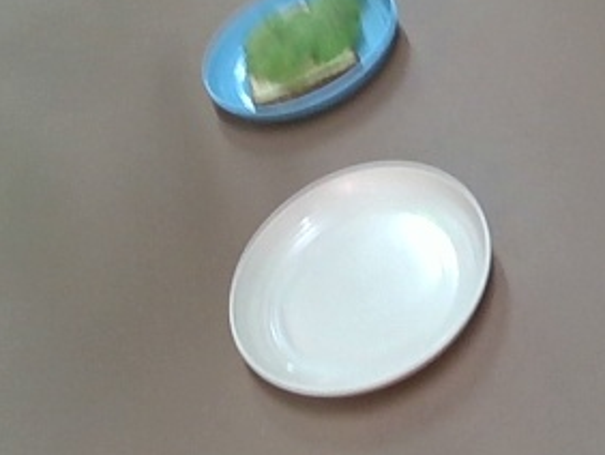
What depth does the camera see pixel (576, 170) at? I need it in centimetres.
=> 59.8 centimetres
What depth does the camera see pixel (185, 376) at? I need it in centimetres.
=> 63.1 centimetres
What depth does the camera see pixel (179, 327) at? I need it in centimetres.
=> 66.6 centimetres
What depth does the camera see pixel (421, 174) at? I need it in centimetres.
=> 63.1 centimetres
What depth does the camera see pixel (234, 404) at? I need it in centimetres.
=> 59.4 centimetres
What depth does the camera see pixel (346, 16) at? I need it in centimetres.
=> 78.7 centimetres
